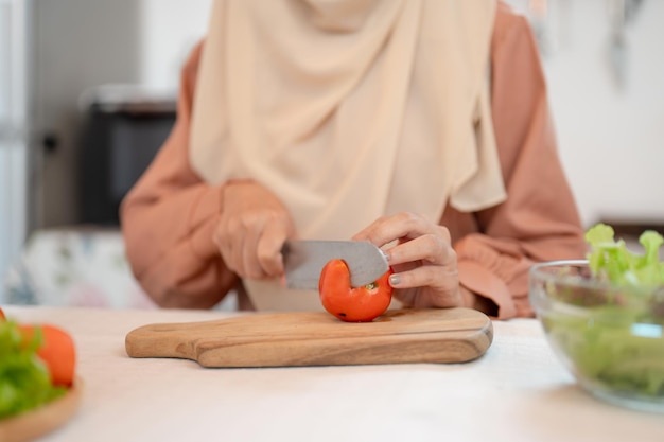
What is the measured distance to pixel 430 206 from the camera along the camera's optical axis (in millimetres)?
1069

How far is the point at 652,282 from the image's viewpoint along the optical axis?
57cm

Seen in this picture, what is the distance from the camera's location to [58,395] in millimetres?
520

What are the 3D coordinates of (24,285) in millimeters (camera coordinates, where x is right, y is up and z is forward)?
(-957, -202, 2279)

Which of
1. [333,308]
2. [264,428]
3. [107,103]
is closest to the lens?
[264,428]

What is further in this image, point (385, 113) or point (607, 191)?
point (607, 191)

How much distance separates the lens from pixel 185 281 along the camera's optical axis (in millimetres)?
1167

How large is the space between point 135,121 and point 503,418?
2.28 m

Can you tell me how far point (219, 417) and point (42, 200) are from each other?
7.85 feet

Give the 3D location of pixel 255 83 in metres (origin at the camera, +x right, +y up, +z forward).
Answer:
(-0.13, 0.22, 1.19)

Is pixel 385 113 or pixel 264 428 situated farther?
pixel 385 113

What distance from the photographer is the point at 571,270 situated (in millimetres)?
676

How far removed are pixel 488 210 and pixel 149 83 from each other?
2.16m

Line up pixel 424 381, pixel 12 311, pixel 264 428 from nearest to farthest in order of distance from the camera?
1. pixel 264 428
2. pixel 424 381
3. pixel 12 311

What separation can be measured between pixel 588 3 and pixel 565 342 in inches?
93.5

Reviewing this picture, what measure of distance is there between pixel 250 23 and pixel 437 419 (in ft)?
2.73

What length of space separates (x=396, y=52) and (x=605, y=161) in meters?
1.87

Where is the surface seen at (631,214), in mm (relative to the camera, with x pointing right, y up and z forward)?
(1108, 24, 2705)

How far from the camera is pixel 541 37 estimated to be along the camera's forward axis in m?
2.68

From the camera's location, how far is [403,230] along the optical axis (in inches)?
31.3

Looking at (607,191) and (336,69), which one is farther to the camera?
(607,191)

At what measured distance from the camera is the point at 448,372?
26.2 inches

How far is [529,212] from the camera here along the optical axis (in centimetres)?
109
